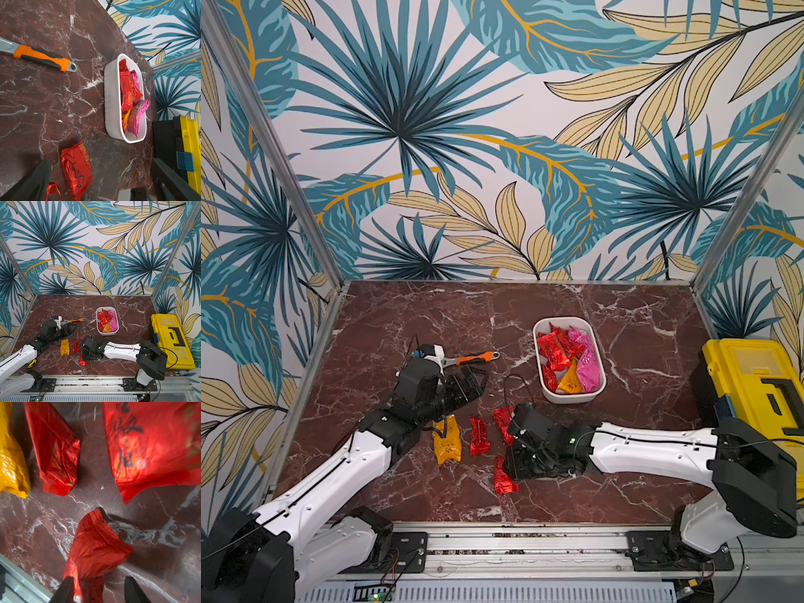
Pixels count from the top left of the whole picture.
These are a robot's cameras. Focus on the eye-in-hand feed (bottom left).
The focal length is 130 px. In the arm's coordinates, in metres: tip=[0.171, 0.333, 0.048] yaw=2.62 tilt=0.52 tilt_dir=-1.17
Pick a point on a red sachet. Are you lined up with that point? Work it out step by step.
Red sachet: pixel (96, 548)
Where the gripper would land: (114, 558)
Gap right in the picture ≈ -0.002 m
Gap up in the picture ≈ 0.025 m
Picture right, in the arm's axes = (cos(yaw), sin(yaw)) = (cos(2.62), sin(2.62)) = (-0.867, 0.498)
Picture up, in the arm's axes = (-sin(yaw), cos(yaw)) = (-0.498, -0.867)
Move = gap right × picture right + gap up × picture up = -0.002 × (-0.867, 0.498) + 0.025 × (-0.498, -0.867) = (-0.011, -0.023) m
New position = tip + move = (0.171, 0.333) + (-0.011, -0.023) = (0.160, 0.310) m
Length of the move = √((-0.011)² + (-0.023)²) = 0.025 m
Lined up (within 0.02 m)? 0.025 ≥ 0.02, so no
